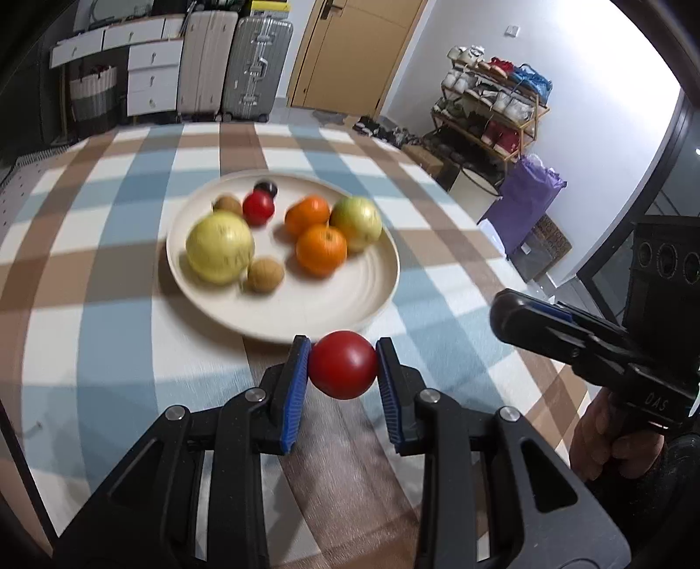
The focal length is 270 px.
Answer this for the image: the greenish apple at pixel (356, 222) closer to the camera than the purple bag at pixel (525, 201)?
Yes.
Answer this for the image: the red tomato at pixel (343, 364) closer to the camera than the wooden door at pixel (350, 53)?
Yes.
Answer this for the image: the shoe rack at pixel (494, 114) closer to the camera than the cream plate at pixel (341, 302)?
No.
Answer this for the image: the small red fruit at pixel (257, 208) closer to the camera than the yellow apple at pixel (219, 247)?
No.
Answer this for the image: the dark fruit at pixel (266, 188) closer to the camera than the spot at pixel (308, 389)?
No.
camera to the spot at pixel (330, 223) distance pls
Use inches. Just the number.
10.1
